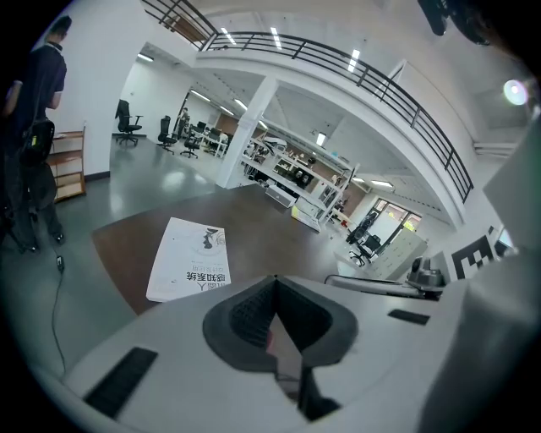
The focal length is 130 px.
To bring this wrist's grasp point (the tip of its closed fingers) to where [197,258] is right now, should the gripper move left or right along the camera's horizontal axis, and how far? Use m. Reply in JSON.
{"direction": "left", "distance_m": 0.211}

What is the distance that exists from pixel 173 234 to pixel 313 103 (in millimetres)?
3492

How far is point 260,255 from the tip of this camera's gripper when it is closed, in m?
0.36

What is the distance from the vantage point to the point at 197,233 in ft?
1.23

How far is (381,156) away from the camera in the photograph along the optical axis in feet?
8.06

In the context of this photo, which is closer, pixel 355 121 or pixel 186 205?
pixel 186 205

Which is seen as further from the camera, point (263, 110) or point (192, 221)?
point (263, 110)

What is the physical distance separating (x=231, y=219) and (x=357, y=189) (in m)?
5.91

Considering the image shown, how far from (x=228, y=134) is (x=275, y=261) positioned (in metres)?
6.33

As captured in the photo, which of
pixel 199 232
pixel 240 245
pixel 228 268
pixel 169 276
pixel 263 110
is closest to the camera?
pixel 169 276

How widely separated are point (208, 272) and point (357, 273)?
3.80 m

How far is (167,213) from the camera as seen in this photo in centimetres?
36.9

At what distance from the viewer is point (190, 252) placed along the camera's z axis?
0.31 m

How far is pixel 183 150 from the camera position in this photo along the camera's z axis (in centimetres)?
371.5

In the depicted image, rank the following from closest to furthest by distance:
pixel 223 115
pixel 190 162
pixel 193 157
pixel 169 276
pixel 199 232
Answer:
pixel 169 276, pixel 199 232, pixel 190 162, pixel 193 157, pixel 223 115

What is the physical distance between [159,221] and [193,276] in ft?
0.72

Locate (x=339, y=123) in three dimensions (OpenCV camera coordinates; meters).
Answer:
(1.518, -2.047, 2.350)

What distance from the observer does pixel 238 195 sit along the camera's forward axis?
790mm

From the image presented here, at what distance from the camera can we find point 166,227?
326 millimetres

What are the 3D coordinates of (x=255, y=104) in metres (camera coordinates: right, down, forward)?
(-0.301, -1.969, 1.869)

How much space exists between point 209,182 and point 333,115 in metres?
3.31

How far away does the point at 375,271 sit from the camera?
10.882 feet

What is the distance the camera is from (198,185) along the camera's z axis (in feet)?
8.03

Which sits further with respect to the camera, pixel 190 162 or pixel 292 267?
pixel 190 162

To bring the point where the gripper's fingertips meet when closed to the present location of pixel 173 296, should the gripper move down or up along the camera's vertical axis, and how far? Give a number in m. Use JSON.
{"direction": "down", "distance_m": 0.121}

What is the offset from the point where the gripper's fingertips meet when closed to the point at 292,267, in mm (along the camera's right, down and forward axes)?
(69, 157, 364)

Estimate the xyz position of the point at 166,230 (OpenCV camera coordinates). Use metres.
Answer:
(-0.316, 0.050, 0.318)
